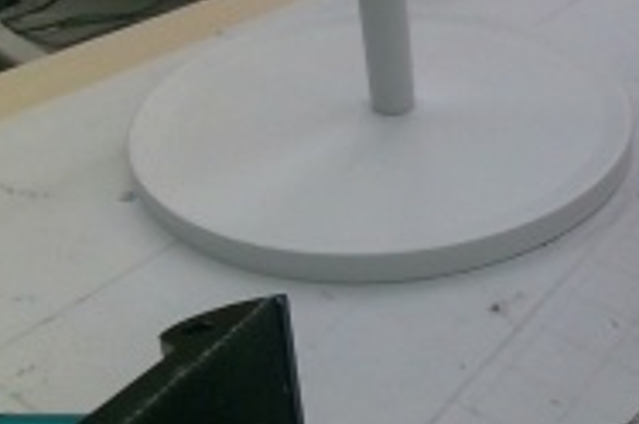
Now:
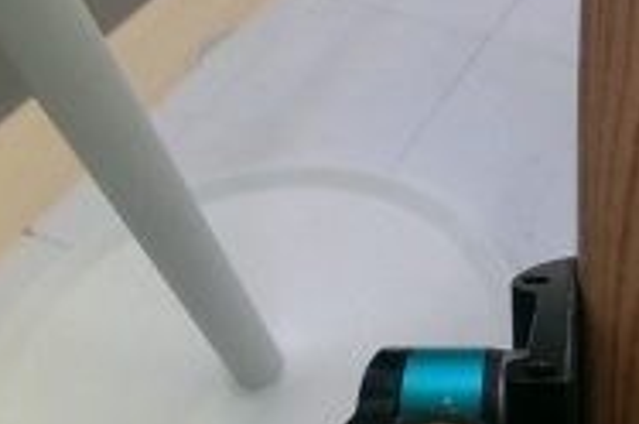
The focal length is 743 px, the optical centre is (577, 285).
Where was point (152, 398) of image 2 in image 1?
[302, 110]
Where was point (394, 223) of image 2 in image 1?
[523, 48]
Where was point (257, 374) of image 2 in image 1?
[396, 98]
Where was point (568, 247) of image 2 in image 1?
out of view
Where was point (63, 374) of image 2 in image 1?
[232, 90]
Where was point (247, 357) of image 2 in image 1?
[393, 71]
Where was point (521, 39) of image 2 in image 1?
out of view
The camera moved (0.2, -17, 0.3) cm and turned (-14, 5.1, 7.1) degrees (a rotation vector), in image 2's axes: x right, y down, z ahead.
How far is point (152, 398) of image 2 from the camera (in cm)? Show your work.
Match in image 1: (302, 110)
Lens distortion: small
Without the rotation = (302, 110) rotated by (14, -5.1, -7.1) degrees = (160, -63)
Disparity in y = -63 - 398 = -461 px
Pixels from centre = -63 - 285 = -348 px
Depth = (focal length · move down - pixels from centre · move ahead) / disparity = (743 · (-17) - (-348) · 0.3) / (-461) = (-12631 - (-104.4)) / (-461) = -12526.6 / (-461) = 27.2 cm
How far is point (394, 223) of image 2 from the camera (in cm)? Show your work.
Match in image 1: (523, 48)
Lens distortion: small
Without the rotation = (523, 48) rotated by (14, -5.1, -7.1) degrees = (400, -164)
Disparity in y = -164 - 223 = -387 px
Pixels from centre = -164 - 285 = -449 px
Depth = (focal length · move down - pixels from centre · move ahead) / disparity = (743 · (-17) - (-449) · 0.3) / (-387) = (-12631 - (-134.7)) / (-387) = -12496.3 / (-387) = 32.3 cm
